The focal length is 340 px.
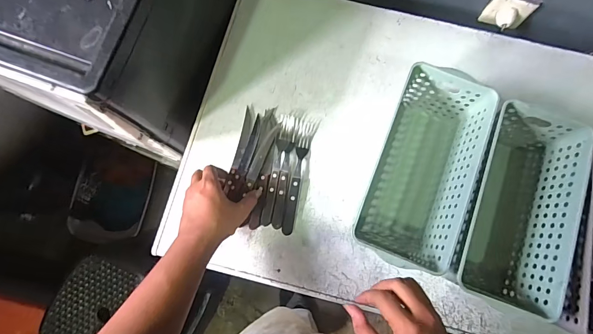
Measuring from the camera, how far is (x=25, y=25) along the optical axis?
38.7 cm

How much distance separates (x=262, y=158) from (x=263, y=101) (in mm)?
108

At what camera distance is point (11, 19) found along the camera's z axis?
1.276ft

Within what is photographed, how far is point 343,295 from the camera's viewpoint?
548mm

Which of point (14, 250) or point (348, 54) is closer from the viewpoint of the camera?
point (348, 54)

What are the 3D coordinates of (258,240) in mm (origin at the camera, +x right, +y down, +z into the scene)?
(-62, 121, 562)

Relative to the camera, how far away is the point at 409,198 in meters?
0.576

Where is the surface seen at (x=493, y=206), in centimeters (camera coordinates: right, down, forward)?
(33.1, 6.6, 57.9)

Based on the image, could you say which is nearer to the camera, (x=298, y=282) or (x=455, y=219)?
(x=455, y=219)

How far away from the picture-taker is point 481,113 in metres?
0.516

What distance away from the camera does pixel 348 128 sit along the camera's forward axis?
60.4 cm

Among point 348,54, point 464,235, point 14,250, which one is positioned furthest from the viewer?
point 14,250

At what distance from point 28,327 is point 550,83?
5.044 feet

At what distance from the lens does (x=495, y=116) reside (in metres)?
0.482

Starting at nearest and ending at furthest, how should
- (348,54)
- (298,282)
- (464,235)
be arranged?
(464,235) < (298,282) < (348,54)

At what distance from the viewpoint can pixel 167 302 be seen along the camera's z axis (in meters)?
0.396

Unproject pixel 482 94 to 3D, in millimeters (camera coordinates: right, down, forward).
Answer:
(273, -106, 505)

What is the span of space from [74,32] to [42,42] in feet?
0.121

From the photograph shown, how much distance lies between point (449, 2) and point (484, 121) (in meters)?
0.355

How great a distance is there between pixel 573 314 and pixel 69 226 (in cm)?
163.2

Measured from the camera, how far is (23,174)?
1258 mm

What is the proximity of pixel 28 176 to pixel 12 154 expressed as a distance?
108 mm

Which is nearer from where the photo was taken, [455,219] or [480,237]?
[455,219]
